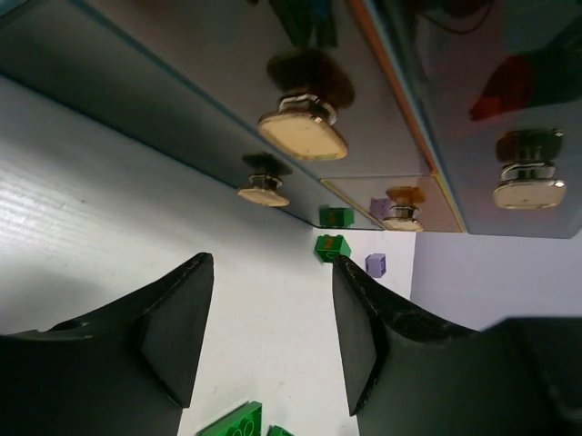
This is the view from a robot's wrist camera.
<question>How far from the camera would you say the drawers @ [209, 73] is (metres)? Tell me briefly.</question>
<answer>Depth: 0.126 m.</answer>
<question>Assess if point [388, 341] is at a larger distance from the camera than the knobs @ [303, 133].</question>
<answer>No.</answer>
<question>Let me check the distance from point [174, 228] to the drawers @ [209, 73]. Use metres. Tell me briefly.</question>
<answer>Roughly 0.134 m in a straight line.</answer>
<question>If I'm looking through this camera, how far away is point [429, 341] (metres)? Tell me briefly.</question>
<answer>It's 0.054 m away.</answer>
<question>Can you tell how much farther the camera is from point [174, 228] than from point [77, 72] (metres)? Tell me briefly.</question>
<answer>Roughly 0.097 m farther from the camera.</answer>
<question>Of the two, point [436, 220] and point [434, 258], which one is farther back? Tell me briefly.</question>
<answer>The farther one is point [434, 258].</answer>
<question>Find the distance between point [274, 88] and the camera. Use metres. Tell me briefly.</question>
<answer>Roughly 0.128 m.</answer>
